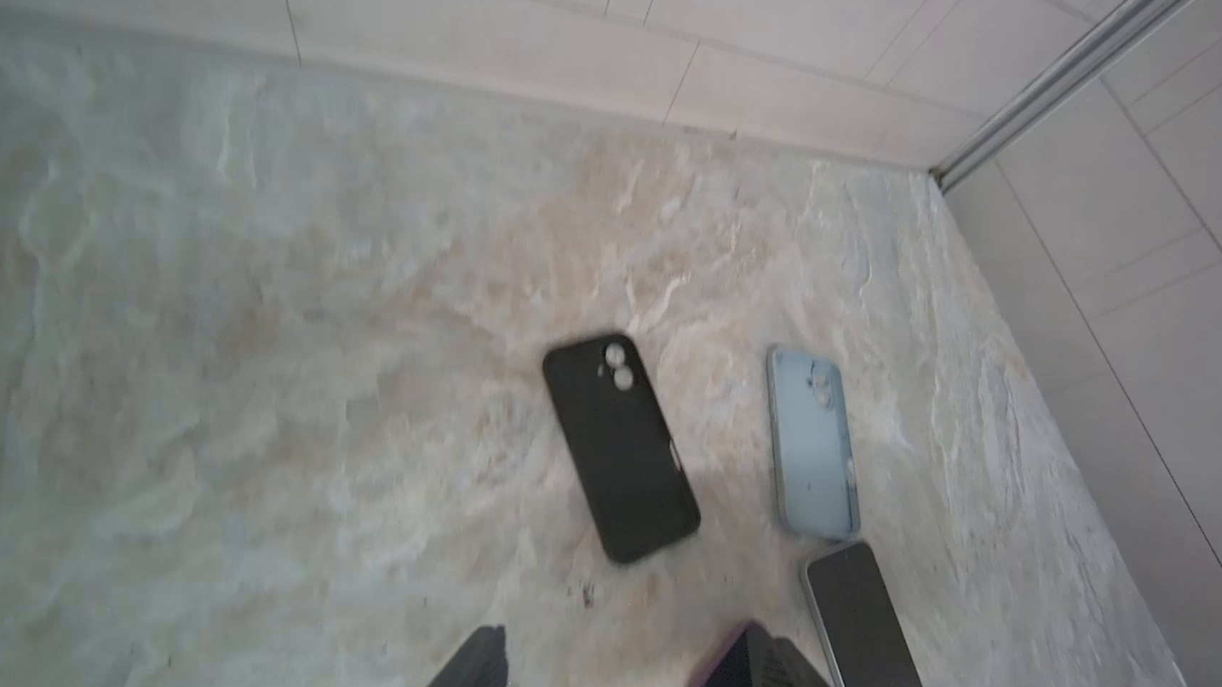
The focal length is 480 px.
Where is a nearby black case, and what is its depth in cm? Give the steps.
Pixel: (619, 446)
Opposite edges: (573, 462), (668, 429)
Size in pixels = sqrt((668 - 573)**2 + (462 - 429)**2) = 101 px
True size ~ 7.6 cm
Depth = focal length * true size / size in pixels = 480 * 7.6 / 101 = 36.1 cm
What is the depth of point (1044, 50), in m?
0.550
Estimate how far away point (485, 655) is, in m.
0.083
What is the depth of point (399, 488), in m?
0.285
